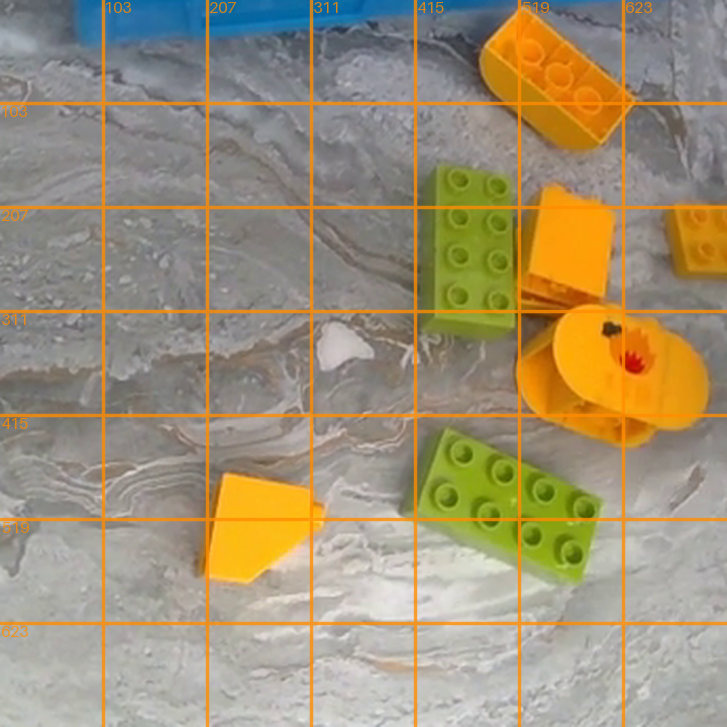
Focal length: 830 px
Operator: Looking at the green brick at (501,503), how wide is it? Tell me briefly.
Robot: Maybe 3.5 cm.
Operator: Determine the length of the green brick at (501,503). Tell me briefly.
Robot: 6.7 cm or so.
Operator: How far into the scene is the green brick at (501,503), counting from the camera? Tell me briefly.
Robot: 28.4 cm or so.
